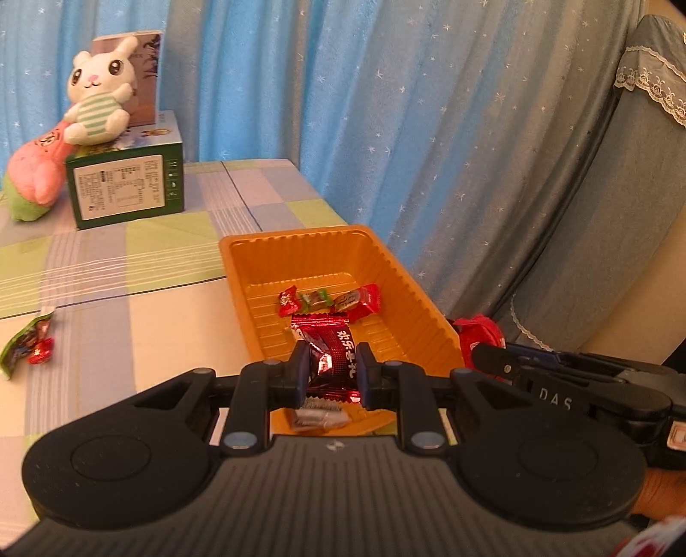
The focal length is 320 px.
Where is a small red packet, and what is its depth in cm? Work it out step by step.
Position in the image: (360, 302)
Edge pixels: (351, 291), (361, 318)
Apparent span = √((361 - 351)² + (318 - 291)²) = 29 px
Actual span ≈ 3.5 cm
Distance from the camera = focal length × actual span / apparent span = 320 × 3.5 / 29 = 38.6 cm
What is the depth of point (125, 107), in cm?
44.1
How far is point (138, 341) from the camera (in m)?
0.311
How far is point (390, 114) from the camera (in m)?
0.772
